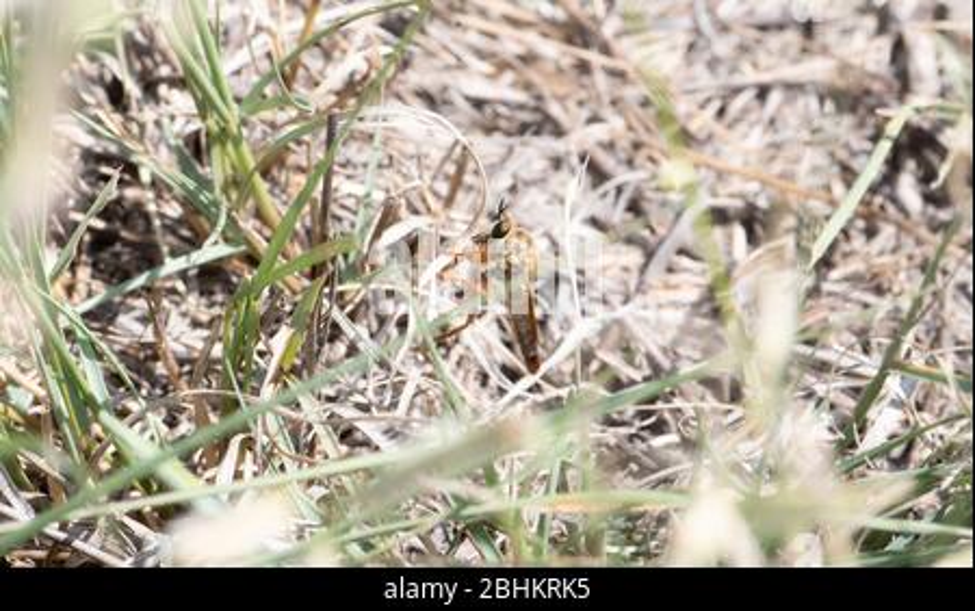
Check the length of the robber fly. In m, please.
0.019 m
